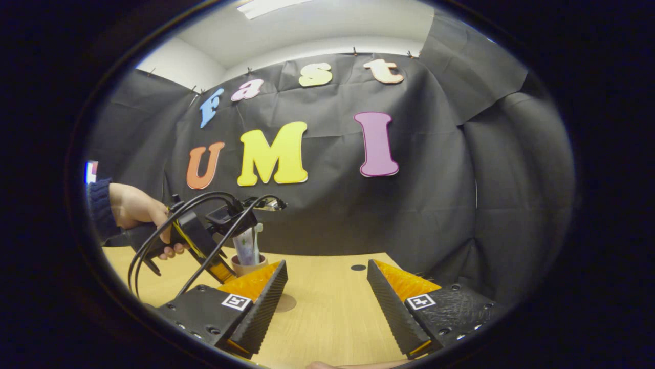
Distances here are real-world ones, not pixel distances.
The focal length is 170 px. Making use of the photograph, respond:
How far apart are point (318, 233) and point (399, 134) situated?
0.58 meters

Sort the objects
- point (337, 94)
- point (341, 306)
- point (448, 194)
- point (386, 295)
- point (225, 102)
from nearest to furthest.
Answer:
point (386, 295)
point (341, 306)
point (448, 194)
point (337, 94)
point (225, 102)

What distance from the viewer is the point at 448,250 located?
20.79 inches

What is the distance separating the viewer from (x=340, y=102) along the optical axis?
27.15 inches

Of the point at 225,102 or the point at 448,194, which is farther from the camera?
the point at 225,102

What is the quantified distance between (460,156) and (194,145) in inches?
60.13

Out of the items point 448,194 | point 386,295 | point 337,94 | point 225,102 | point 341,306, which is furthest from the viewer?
point 225,102

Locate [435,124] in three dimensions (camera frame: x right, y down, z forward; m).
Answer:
(0.481, -0.330, 0.571)

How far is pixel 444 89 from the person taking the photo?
53.6cm

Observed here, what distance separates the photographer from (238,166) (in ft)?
2.37

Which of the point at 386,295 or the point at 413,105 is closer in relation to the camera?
the point at 386,295

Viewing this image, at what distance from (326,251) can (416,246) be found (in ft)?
1.26

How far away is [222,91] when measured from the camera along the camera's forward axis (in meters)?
0.84

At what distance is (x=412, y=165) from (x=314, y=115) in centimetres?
50.6

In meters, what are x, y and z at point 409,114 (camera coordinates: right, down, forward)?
(0.357, -0.376, 0.599)

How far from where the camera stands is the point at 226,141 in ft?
2.49

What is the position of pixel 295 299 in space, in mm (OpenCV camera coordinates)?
(-84, 307, 311)

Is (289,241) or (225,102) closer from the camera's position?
(289,241)

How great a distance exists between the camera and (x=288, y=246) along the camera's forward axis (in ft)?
2.17

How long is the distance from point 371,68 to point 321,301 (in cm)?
117.1

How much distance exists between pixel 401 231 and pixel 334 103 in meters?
0.72

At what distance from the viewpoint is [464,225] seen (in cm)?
51.6

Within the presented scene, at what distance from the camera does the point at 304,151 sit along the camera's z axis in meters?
0.67
